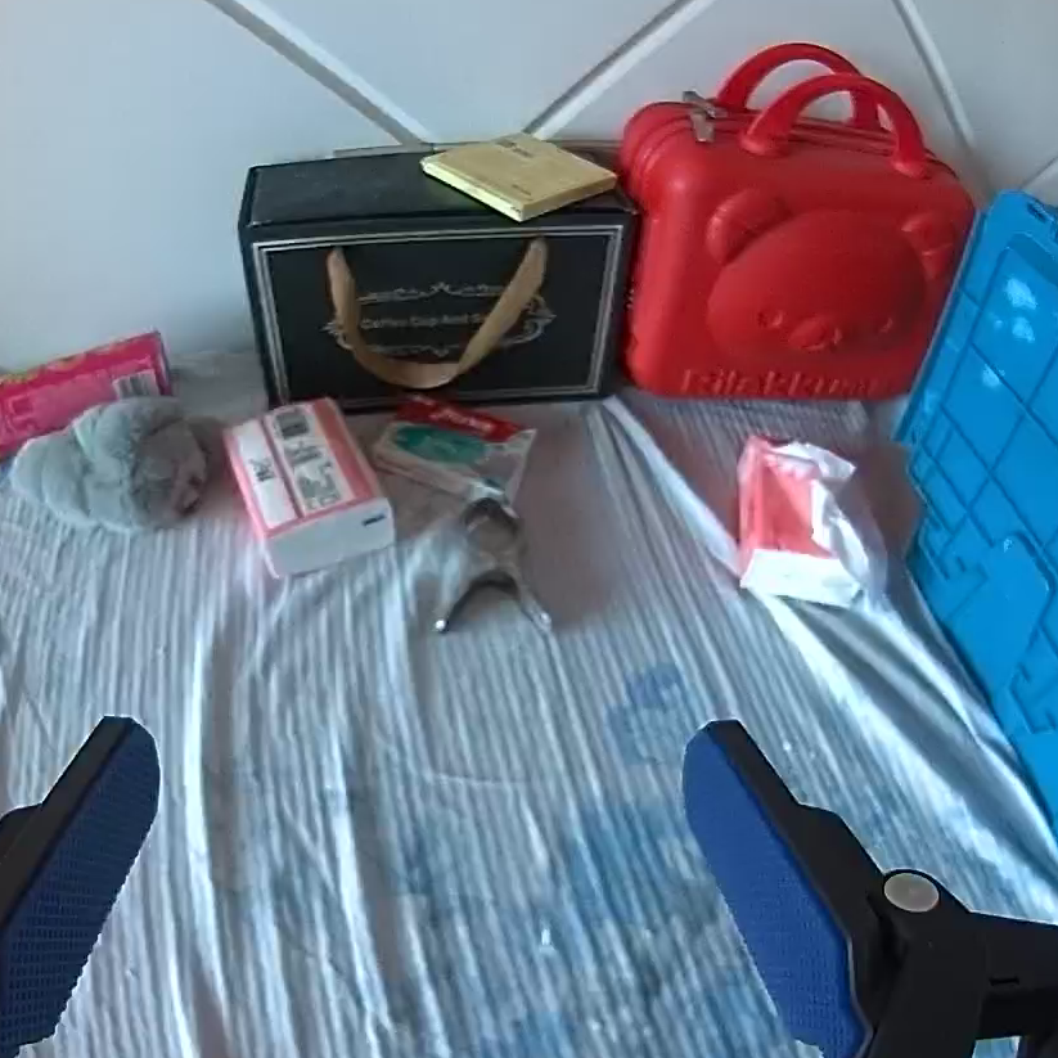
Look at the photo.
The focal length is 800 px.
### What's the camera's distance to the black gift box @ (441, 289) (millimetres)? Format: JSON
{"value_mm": 557}

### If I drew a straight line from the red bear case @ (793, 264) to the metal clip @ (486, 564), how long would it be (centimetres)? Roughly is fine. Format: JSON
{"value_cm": 31}

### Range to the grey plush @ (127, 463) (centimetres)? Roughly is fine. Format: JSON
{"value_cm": 53}

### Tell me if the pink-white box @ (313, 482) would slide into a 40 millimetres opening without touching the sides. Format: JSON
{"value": false}

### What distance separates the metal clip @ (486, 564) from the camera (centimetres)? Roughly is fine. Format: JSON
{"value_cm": 52}

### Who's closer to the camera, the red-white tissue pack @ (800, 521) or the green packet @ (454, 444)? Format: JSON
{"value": "red-white tissue pack"}

